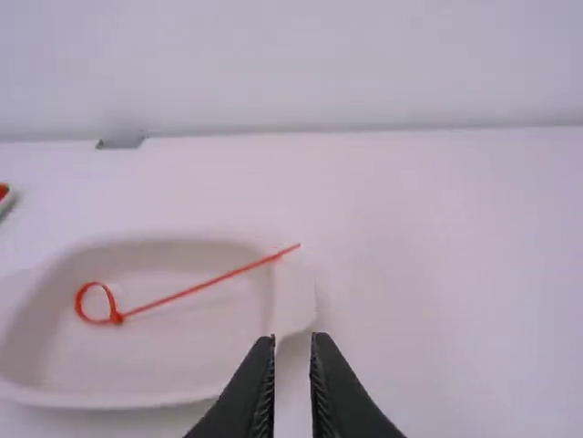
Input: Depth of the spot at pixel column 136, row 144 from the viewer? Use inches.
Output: 20.6
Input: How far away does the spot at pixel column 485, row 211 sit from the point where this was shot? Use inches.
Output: 15.3
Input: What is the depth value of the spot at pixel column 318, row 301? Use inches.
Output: 11.7
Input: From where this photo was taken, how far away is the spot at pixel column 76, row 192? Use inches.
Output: 16.9
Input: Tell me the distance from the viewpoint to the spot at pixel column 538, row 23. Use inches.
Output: 18.5
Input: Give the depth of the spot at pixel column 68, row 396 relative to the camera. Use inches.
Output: 8.0
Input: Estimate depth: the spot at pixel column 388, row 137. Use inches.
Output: 20.8
